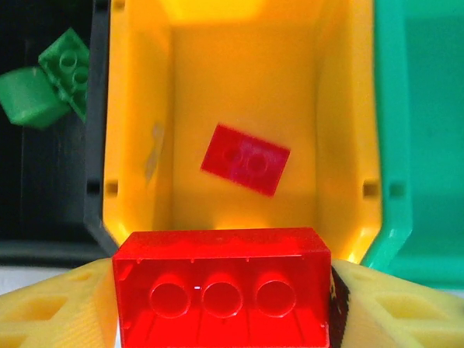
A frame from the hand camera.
<question>How distant is the green bin seen at 422,130 from the gripper fingertips, in m? Tell me briefly.</question>
<answer>Something like 0.177 m.</answer>
<question>Tell me the horizontal and vertical moves to align the end effector with the open yellow bin seen at 139,114. In m, please. Use a full sentence.</question>
<answer>The offset is 0.042 m to the left and 0.025 m up.</answer>
<question>How far must I translate sideways so my jaws align with the black bin seen at 18,201, in m? Tell me briefly.</question>
<answer>Maybe 0.154 m to the left.</answer>
<question>Estimate the distance from the camera to the black bin seen at 18,201. In m, please. Tell me briefly.</question>
<answer>Approximately 0.233 m.</answer>
